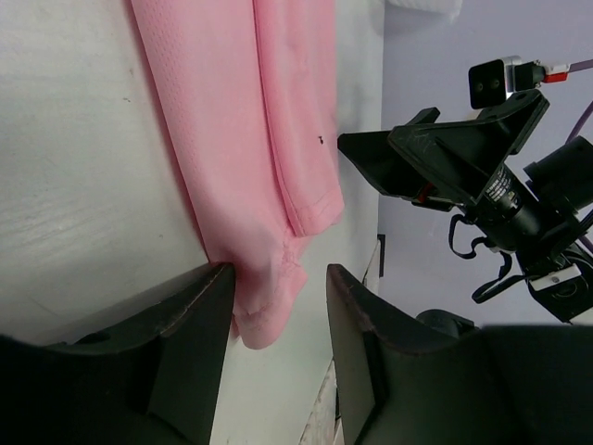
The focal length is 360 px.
Taking 100 centimeters as the threshold, is the surface at (392, 110) beyond it from the camera? (Y/N)
=> N
depth of the surface at (576, 298)
Give it in cm. Number only.
=> 32.7
Need the closer of the surface at (247, 367) and the surface at (202, 419) to the camera.
=> surface at (202, 419)
How far is the surface at (37, 270) from me, looking through this camera? Give it in cm. Number only.
=> 7.8
Give an estimate of the distance between the surface at (378, 320) and the surface at (247, 367). Give it in cm. Number only.
=> 12.0
what is distance between the surface at (37, 270) and the surface at (202, 419)
Give it in cm. Number only.
=> 5.9
Please report the distance between the lens and the surface at (378, 320). Give it in cm. Number only.
=> 8.5
Give me the depth of the surface at (232, 229). Give it in cm. Number only.
=> 14.2
